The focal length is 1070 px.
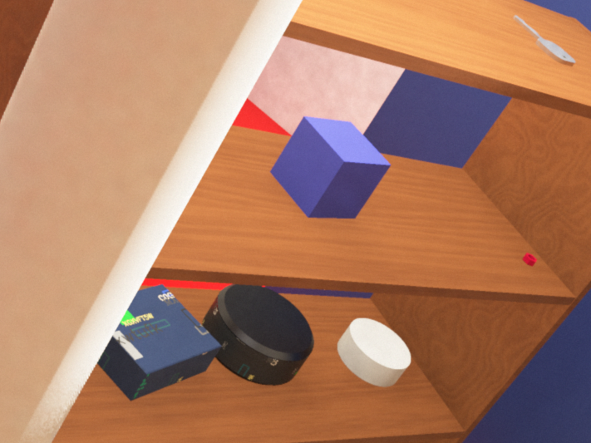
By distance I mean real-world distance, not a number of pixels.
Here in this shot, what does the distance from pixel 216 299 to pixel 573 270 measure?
28.1 centimetres

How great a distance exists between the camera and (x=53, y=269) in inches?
12.21

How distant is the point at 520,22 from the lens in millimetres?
745

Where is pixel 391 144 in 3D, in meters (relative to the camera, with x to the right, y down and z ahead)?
(0.103, -0.083, 1.147)

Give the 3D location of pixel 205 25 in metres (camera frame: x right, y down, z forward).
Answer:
(-0.023, -0.050, 0.273)

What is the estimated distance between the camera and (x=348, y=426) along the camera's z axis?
82.8 centimetres

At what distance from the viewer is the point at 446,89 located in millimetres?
1097

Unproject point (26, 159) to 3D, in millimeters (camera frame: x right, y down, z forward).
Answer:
(-75, -17, 299)

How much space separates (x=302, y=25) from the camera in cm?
50.9

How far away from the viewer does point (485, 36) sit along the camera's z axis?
0.670 meters

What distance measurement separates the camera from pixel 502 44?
2.221 ft

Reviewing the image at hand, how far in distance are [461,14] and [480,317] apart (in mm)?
311

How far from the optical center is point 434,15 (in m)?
0.648

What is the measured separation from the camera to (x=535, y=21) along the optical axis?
2.572ft

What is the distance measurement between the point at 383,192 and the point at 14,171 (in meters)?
0.526

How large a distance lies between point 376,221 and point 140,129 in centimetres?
48.6
